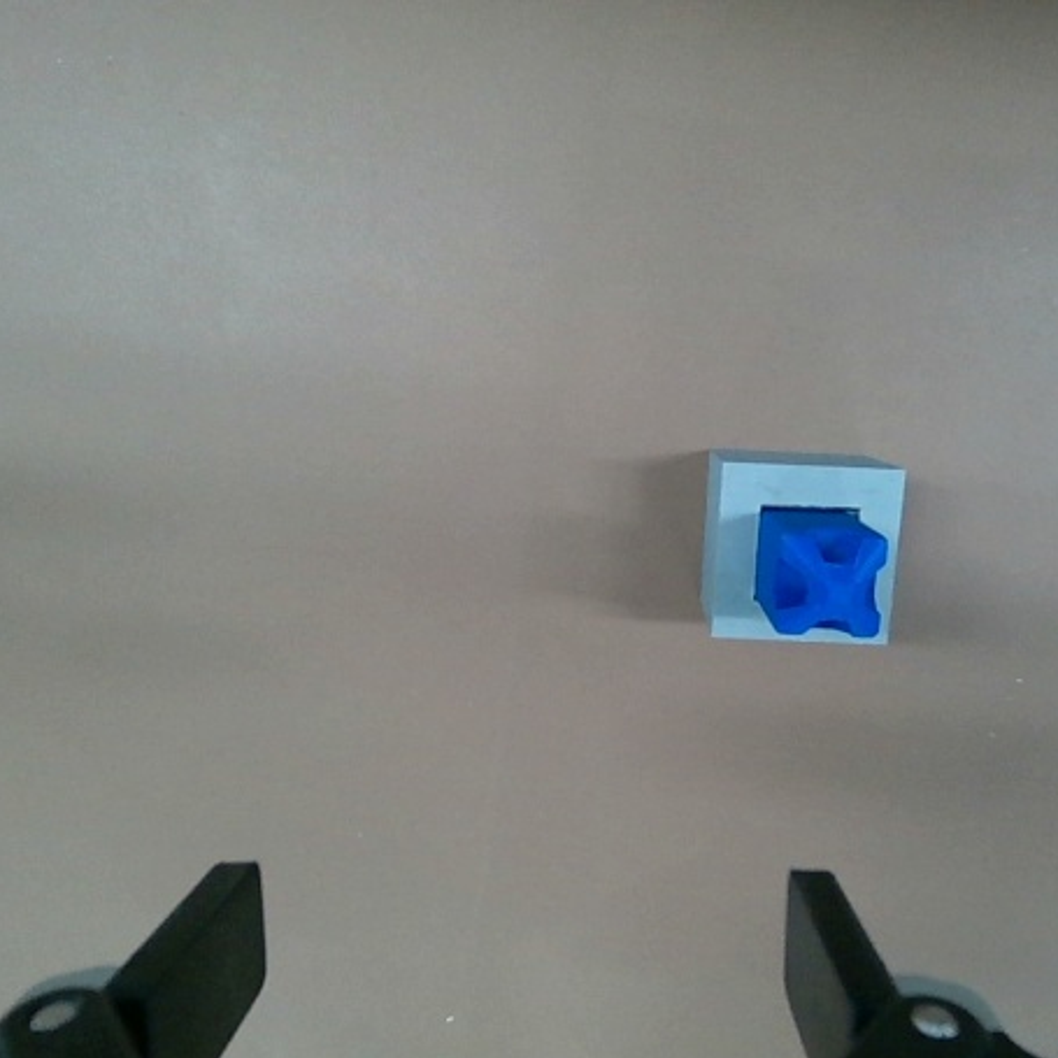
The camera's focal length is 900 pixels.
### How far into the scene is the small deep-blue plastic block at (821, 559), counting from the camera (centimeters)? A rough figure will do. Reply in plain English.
The small deep-blue plastic block at (821, 559) lies at roughly 41 cm from the camera.

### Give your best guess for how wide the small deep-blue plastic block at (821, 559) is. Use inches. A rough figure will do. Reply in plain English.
The small deep-blue plastic block at (821, 559) measures 2 in across.

